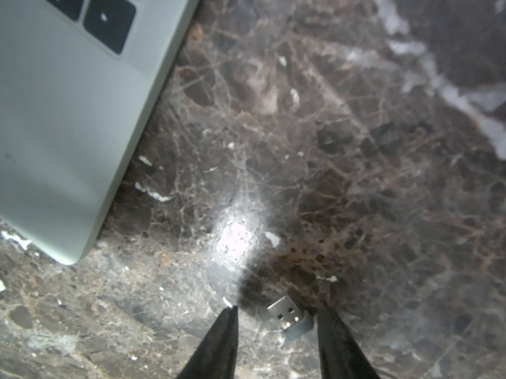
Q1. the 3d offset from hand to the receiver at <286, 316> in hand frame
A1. 0.5 centimeters right, 0.5 centimeters down and 0.4 centimeters forward.

